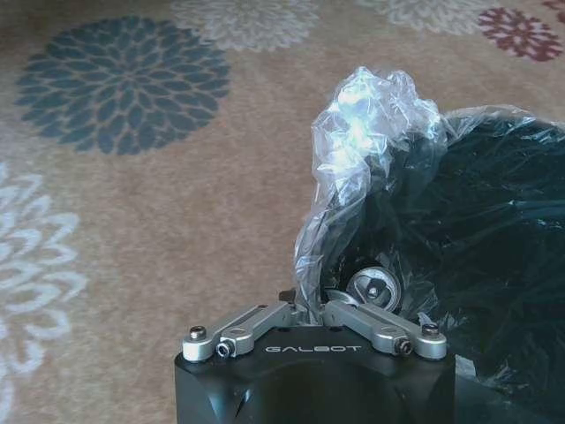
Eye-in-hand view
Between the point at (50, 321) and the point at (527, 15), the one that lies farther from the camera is the point at (527, 15).
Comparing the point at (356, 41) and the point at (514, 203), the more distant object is the point at (356, 41).
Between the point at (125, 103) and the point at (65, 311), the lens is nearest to the point at (65, 311).
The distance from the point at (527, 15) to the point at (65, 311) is 48.1 inches.
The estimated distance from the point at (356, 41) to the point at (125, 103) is 20.1 inches.
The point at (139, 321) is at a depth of 17.4 inches.
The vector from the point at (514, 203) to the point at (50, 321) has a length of 19.8 inches.
